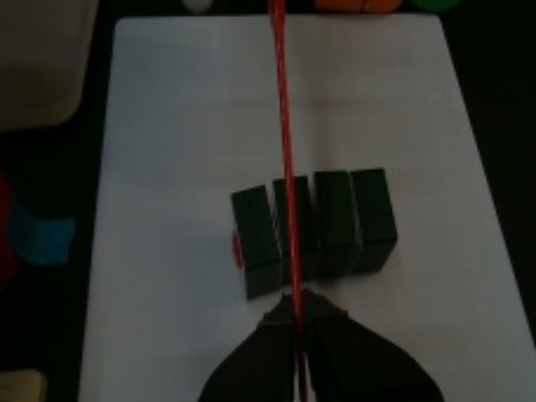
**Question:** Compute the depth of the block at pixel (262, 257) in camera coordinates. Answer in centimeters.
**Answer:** 18.4

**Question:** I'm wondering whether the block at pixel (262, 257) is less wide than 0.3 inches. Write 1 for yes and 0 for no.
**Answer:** 0

